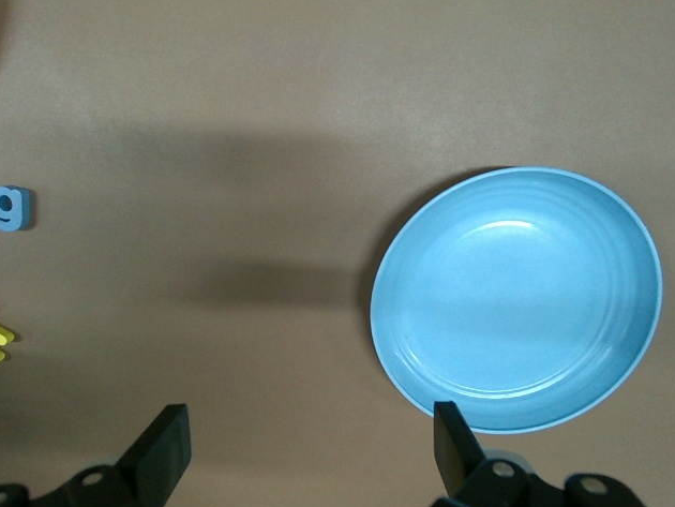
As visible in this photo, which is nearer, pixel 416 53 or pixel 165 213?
pixel 416 53

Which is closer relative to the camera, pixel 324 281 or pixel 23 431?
pixel 324 281

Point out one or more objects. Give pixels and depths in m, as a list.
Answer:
- blue plate [514,297]: 0.304 m

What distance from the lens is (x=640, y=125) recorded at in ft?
0.90

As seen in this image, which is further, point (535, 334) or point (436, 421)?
point (535, 334)

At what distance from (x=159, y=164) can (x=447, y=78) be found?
0.21 meters

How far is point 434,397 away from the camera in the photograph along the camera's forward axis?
0.32 metres

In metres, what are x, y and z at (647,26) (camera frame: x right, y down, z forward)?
(0.196, -0.143, 0.260)

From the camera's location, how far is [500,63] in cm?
26.9

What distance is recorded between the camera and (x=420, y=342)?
31.5cm

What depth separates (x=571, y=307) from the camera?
30.3 cm

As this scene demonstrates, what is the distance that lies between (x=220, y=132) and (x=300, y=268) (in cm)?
11.1

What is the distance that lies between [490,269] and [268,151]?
7.06 inches

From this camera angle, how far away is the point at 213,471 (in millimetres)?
358

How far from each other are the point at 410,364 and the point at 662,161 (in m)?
0.23

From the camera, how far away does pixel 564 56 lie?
266 millimetres

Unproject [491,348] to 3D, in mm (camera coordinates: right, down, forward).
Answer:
(118, 73, 315)

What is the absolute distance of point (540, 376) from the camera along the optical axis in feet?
1.04
